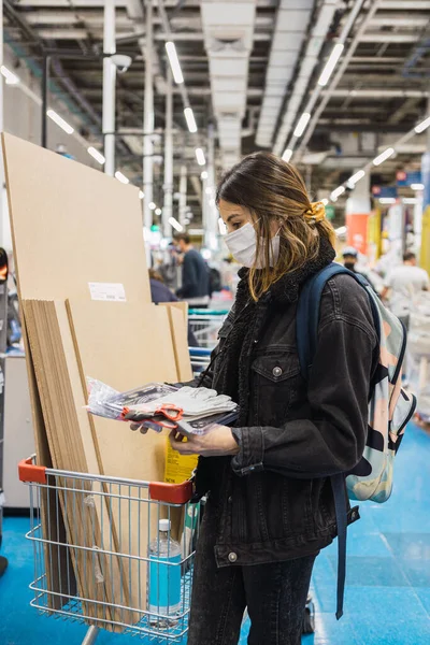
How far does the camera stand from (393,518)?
4465mm

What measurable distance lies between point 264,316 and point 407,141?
2632 centimetres

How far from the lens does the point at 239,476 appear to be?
1523 mm

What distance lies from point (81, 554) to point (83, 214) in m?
1.13

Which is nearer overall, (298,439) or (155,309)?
(298,439)

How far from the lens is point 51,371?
6.45ft

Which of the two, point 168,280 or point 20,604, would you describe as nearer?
point 20,604

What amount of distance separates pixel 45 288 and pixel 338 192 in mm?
28697

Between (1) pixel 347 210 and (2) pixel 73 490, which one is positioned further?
(1) pixel 347 210

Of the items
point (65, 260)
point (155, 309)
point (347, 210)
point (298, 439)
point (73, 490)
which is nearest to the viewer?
point (298, 439)

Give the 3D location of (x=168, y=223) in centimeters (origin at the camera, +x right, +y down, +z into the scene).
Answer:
(-131, -278, 1920)

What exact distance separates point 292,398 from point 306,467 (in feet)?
0.50

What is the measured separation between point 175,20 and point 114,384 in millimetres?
12611

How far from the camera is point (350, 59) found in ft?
55.9

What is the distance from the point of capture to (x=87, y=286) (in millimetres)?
2363

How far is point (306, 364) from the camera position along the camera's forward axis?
1492 mm

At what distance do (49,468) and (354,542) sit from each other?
2.58m

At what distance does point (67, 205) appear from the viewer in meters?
2.30

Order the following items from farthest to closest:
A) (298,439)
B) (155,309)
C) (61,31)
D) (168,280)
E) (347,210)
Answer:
(347,210) → (61,31) → (168,280) → (155,309) → (298,439)

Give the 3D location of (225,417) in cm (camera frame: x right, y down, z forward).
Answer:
(2, 21, 151)

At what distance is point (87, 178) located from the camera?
245 centimetres

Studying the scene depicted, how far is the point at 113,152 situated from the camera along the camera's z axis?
9445 mm

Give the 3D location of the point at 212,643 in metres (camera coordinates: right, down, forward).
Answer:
(-0.01, 0.75, 1.60)
